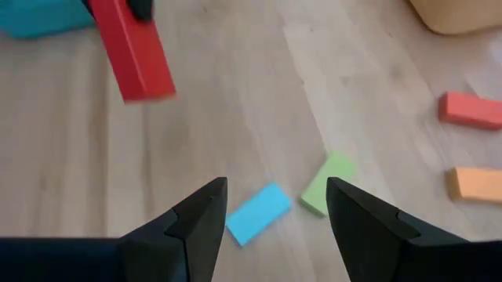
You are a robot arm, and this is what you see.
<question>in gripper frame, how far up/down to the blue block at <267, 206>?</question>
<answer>Down: 83 millimetres</answer>
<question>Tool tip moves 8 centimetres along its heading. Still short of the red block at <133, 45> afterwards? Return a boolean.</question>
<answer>False</answer>
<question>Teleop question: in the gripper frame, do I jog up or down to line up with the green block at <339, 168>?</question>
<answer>Down</answer>
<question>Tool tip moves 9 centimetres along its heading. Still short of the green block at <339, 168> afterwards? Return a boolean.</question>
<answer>True</answer>
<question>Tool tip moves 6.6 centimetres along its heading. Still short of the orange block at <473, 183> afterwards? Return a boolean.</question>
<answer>True</answer>
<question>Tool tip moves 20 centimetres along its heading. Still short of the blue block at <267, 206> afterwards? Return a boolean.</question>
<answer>False</answer>
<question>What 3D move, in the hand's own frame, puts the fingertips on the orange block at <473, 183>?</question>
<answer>Right: 194 millimetres / down: 63 millimetres / forward: 110 millimetres</answer>
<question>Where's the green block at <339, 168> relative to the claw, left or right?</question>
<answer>Right</answer>
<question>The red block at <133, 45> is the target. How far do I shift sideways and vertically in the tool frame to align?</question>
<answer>Left: 68 millimetres / up: 56 millimetres</answer>
